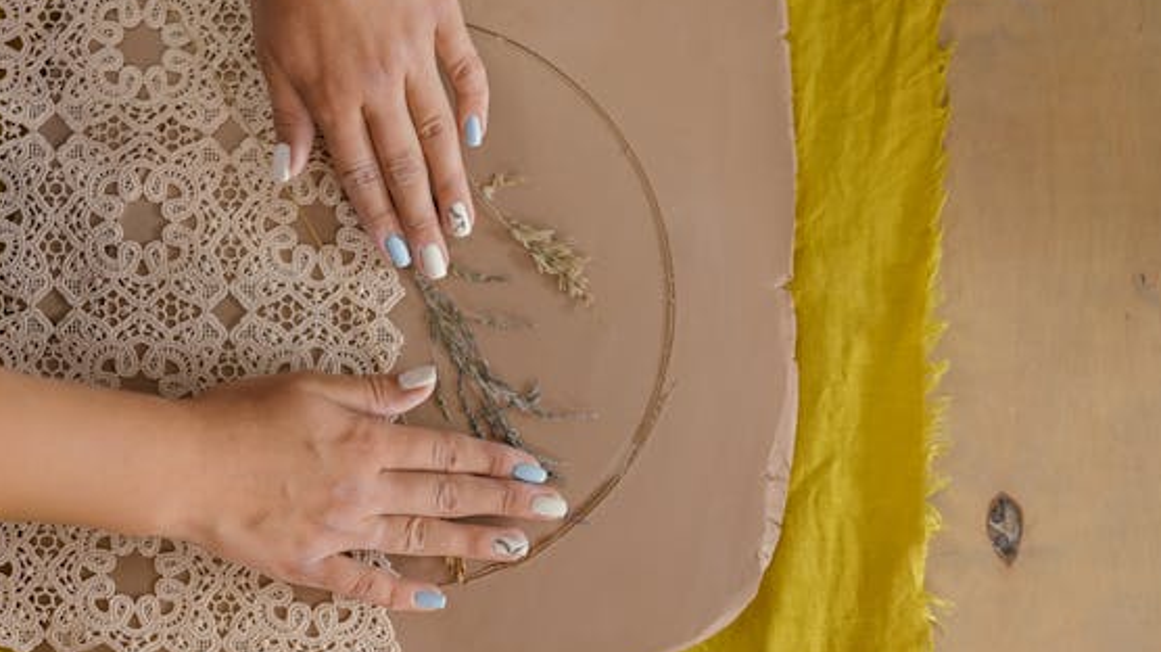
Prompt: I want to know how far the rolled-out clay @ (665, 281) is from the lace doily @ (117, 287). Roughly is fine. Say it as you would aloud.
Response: twenty-five centimetres

